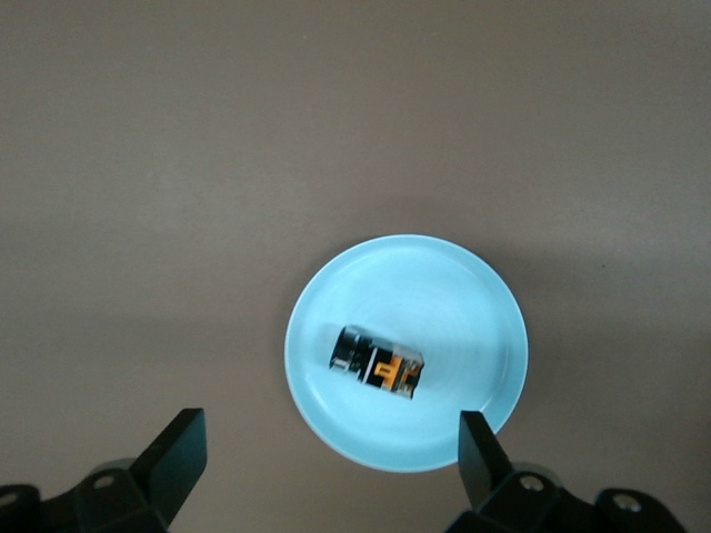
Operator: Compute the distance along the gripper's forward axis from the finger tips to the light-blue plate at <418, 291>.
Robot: 0.180 m
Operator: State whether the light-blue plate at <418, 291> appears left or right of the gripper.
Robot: Right
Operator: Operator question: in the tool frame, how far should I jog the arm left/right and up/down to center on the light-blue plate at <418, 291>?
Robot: Right by 0.057 m / up by 0.031 m
